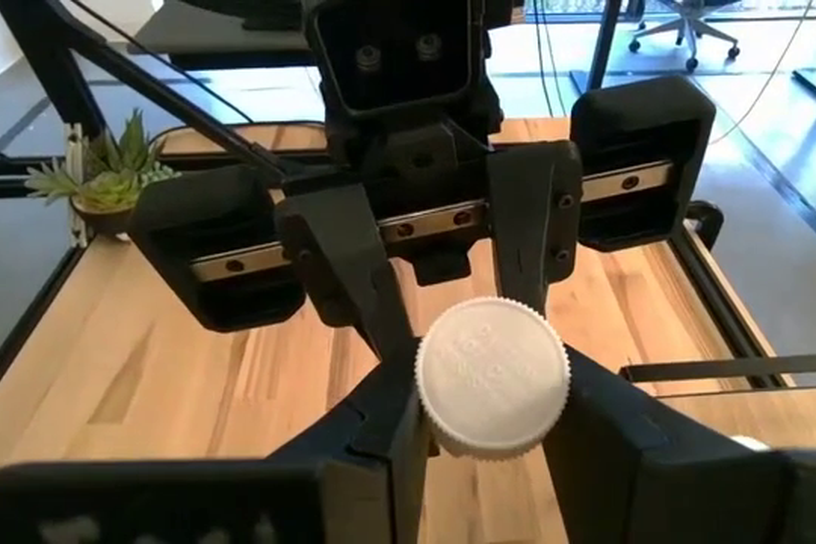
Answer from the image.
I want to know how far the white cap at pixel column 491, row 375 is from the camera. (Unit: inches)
The white cap at pixel column 491, row 375 sits about 3.3 inches away.
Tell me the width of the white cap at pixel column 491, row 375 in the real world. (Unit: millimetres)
Around 26 millimetres, I'd say.
